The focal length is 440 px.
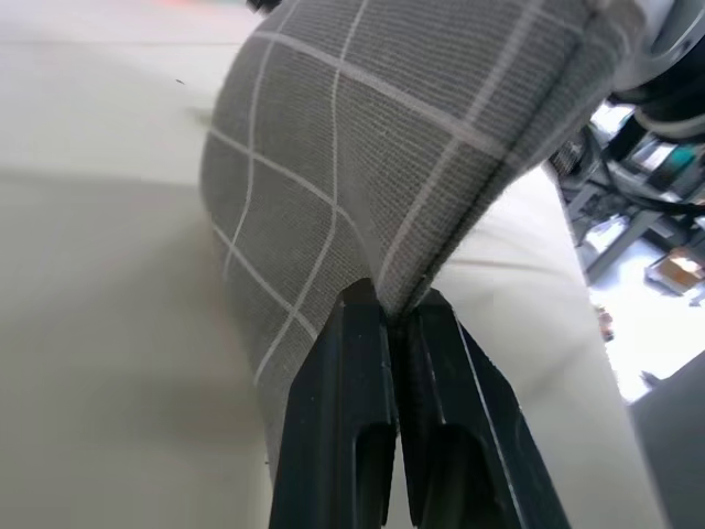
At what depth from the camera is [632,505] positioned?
168 millimetres

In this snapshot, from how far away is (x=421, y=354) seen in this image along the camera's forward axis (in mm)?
66

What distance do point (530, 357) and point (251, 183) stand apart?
0.165 m

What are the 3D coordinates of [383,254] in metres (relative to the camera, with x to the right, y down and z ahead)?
(0.006, -0.002, 0.077)

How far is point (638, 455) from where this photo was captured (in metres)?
0.194

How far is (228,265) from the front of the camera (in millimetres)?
153

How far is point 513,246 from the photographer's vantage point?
0.331 meters

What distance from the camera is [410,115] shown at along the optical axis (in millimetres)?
78

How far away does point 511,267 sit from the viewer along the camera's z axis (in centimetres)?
29.9

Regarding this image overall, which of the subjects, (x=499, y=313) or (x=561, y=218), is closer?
(x=499, y=313)

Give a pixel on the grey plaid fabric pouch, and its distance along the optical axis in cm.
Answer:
[386,165], 8.1 cm

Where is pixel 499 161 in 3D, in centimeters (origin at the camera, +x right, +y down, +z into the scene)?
(2.2, -1.6, 6.5)

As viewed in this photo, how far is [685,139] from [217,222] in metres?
0.264

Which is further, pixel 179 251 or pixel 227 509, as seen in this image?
pixel 179 251

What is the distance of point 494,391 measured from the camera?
6.4cm

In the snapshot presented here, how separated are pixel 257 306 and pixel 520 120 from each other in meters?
0.095

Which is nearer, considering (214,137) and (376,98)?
(376,98)
